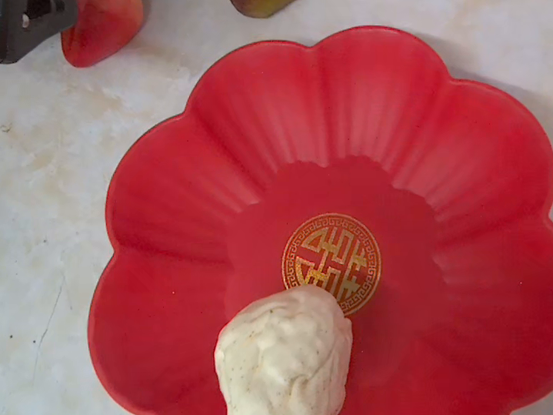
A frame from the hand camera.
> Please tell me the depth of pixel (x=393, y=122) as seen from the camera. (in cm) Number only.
31.7
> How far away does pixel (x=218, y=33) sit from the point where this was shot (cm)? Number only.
40.1
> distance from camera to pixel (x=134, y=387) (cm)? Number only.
27.0
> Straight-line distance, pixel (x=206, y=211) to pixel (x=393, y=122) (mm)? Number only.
129
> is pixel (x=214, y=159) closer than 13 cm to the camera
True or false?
False.
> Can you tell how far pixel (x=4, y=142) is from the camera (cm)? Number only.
40.9
